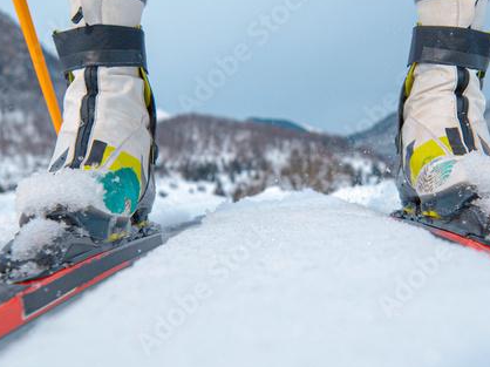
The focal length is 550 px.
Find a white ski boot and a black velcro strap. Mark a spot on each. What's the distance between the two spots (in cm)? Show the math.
White ski boot: pixel (93, 142), depth ≈ 52.9 cm
Black velcro strap: pixel (100, 47), depth ≈ 54.8 cm
Offset in the image plane ≈ 9.8 cm
Depth offset = 54.8 - 52.9 = 1.9 cm
Total distance = √(offset in the image plane² + depth offset²) = √(9.8² + 1.9²) = 10.0 cm
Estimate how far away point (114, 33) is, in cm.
55.2
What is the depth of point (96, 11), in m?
0.54
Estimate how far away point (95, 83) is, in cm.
55.4
